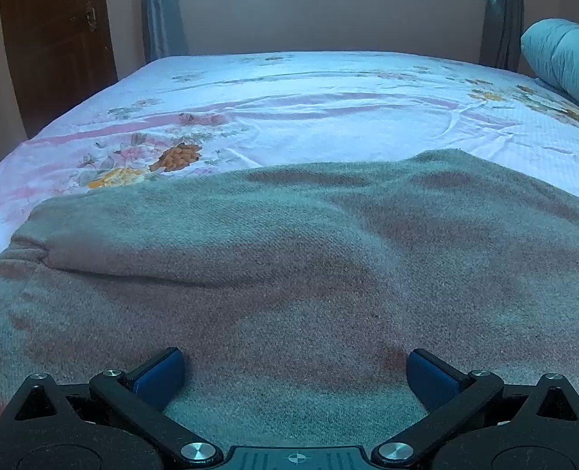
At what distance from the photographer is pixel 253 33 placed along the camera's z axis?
1.426 meters

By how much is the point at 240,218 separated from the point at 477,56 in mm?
1884

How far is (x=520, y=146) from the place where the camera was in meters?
0.351

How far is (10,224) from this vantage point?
260 mm

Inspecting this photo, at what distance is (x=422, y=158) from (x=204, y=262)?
181 millimetres

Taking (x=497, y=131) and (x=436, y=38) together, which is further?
(x=436, y=38)

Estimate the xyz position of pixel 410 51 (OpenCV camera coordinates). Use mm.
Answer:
(596, -946, 1451)

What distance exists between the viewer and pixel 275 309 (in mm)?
150

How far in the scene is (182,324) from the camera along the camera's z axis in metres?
0.143

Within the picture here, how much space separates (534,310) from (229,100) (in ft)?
1.620

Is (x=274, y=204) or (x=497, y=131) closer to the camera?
(x=274, y=204)

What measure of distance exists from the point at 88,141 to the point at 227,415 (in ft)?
1.529

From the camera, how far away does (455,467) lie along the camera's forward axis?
0.047 metres

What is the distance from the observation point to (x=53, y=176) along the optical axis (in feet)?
1.129

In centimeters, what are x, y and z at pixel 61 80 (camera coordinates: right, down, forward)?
(-130.8, -94.1, 148.1)

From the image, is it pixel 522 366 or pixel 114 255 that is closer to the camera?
pixel 522 366

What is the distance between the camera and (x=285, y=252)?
0.547ft
